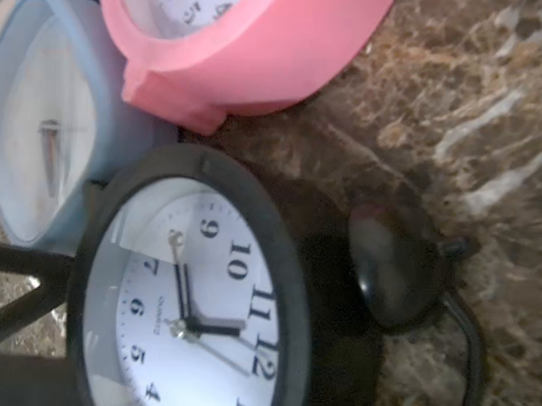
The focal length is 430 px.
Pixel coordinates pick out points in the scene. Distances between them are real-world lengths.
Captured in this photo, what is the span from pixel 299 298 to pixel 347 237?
21 mm

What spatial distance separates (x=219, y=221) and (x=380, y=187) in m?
0.049

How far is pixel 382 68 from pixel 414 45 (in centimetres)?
1.0

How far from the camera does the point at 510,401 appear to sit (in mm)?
104

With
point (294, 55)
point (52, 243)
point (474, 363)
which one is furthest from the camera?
point (52, 243)

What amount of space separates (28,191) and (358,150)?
15.1 cm

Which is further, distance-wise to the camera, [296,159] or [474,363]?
[296,159]

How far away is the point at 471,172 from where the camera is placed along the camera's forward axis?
0.119m

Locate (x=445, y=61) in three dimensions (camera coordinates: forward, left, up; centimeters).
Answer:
(12.7, -4.8, 3.6)

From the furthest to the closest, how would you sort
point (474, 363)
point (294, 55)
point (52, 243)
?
point (52, 243) > point (294, 55) > point (474, 363)

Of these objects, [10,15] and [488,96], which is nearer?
[488,96]

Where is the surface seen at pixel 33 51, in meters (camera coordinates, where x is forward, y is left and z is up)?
(0.190, 0.103, 0.060)

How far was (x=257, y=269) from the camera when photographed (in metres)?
0.120

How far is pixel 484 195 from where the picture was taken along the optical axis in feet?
0.380

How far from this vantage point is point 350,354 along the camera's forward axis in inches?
4.19

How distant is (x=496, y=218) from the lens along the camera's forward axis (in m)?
0.113

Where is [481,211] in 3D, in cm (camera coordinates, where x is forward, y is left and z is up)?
(11.5, -5.4, -0.3)

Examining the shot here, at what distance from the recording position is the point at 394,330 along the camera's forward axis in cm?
11.9

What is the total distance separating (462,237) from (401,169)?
2.5 centimetres

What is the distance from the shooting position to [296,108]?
0.507 ft

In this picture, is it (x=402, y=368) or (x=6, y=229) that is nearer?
(x=402, y=368)

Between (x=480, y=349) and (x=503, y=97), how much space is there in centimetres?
6.0

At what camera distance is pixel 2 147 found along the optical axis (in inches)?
8.06
